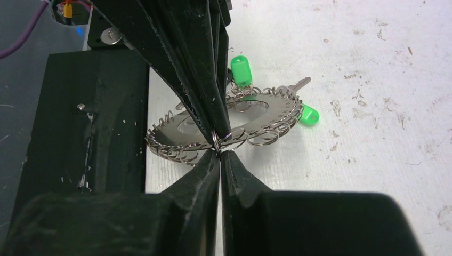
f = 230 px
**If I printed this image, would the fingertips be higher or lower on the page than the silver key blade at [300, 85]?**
lower

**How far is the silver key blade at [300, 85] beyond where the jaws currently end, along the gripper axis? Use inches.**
about 5.4 inches

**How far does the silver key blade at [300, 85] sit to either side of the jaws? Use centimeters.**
right by 9.6 centimeters

